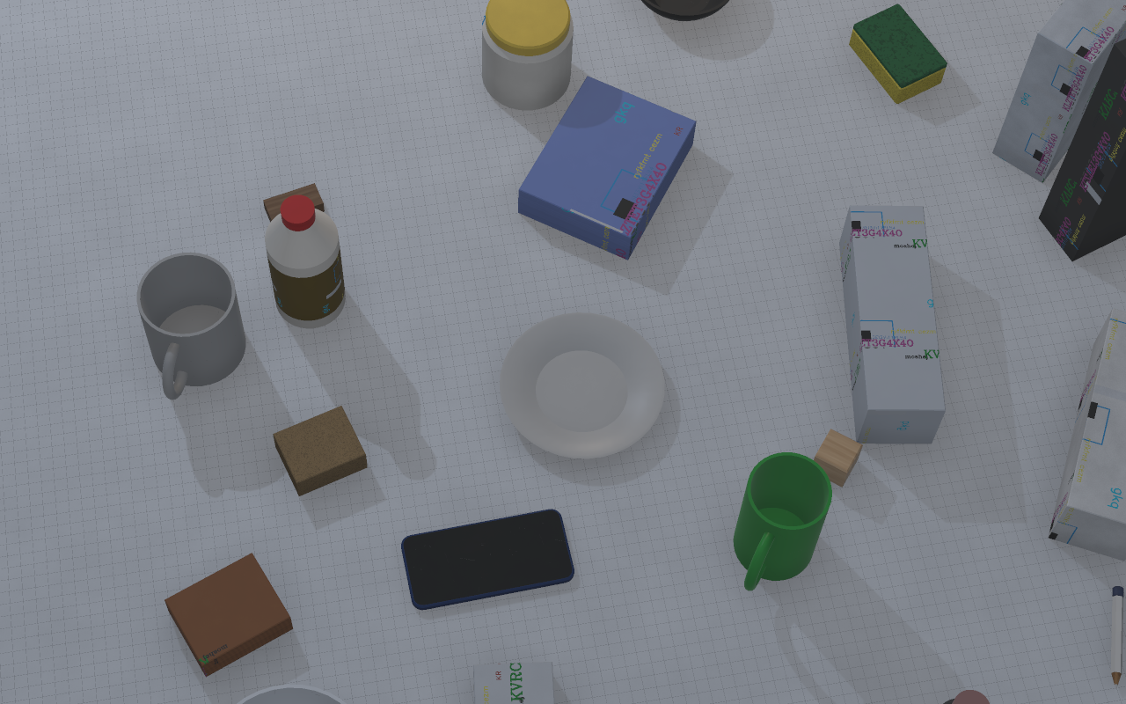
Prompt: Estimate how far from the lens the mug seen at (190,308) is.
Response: ~1.94 m

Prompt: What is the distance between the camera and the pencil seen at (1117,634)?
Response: ~1.81 m

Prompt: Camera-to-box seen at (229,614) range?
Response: ~1.77 m

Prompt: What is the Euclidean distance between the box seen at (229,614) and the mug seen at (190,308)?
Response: ~0.32 m

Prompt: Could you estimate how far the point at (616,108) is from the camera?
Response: ~2.02 m

